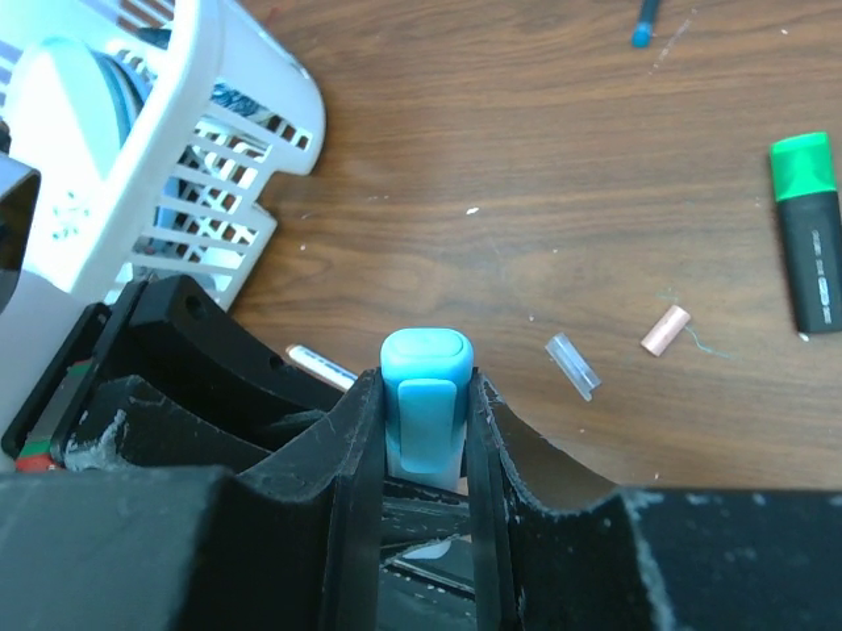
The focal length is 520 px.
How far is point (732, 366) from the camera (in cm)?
29.1
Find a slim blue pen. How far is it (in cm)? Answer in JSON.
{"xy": [641, 36], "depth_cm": 32.0}
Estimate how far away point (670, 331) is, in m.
0.299
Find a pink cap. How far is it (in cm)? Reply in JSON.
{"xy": [676, 318], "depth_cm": 29.7}
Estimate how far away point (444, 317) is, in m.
0.371
